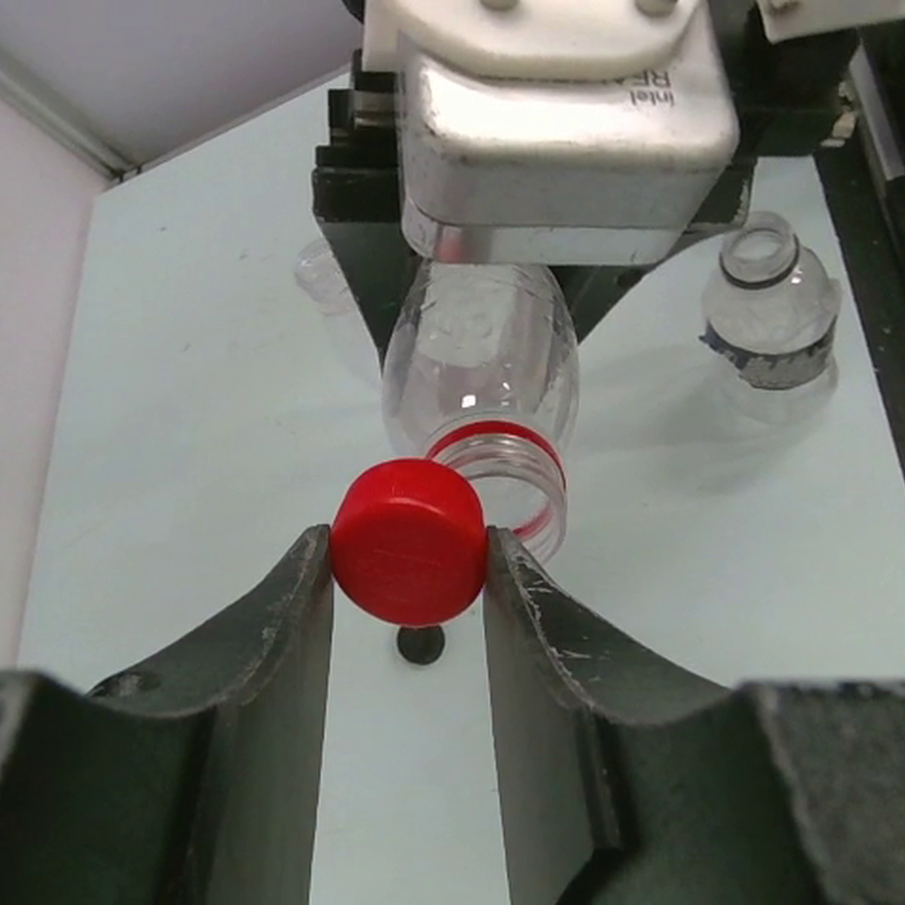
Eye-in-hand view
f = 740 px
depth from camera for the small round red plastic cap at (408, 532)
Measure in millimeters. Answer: 135
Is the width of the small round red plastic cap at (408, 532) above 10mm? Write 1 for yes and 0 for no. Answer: 1
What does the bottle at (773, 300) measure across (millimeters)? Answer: 57
